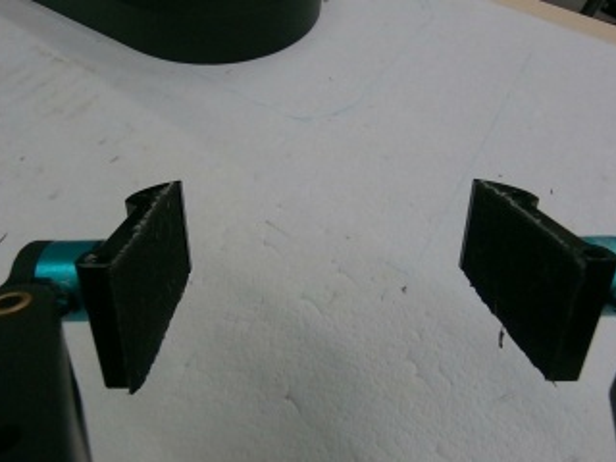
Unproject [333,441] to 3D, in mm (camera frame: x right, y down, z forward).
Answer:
(8, 70, 138)

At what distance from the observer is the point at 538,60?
0.276m

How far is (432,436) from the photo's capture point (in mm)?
141

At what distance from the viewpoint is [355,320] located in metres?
0.163

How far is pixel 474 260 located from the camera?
0.109 metres

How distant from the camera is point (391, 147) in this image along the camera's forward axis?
0.219m

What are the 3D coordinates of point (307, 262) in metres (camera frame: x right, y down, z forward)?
(-0.001, 0.013, 0.176)

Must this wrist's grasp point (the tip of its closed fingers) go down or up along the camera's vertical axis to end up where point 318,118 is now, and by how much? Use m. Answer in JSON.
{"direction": "up", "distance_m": 0.068}

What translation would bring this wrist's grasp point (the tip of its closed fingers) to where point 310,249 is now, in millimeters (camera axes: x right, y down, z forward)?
(-3, 1, 67)

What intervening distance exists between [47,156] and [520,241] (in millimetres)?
207

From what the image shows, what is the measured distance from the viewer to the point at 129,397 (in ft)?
0.459

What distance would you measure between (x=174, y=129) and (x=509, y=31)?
0.785 ft

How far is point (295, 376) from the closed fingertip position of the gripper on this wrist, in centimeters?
5.9

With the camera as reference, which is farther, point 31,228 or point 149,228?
point 31,228

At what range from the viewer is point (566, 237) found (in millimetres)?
81

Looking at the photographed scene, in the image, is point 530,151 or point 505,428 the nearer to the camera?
point 505,428

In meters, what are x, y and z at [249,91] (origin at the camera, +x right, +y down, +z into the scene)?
(-0.034, -0.080, 0.237)

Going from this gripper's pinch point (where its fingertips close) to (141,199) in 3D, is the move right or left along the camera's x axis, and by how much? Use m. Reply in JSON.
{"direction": "left", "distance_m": 0.043}

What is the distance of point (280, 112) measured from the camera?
0.228 metres

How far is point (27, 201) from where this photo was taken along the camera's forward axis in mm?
182

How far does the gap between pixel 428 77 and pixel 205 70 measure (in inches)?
5.29

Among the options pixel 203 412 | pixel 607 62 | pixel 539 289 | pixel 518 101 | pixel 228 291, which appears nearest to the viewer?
pixel 539 289

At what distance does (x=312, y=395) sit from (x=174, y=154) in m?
0.131

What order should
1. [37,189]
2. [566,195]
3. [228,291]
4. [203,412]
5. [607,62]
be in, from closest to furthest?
[203,412] → [228,291] → [37,189] → [566,195] → [607,62]

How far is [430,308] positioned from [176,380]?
0.328ft

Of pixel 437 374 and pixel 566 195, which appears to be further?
pixel 566 195

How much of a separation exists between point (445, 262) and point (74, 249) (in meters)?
0.145
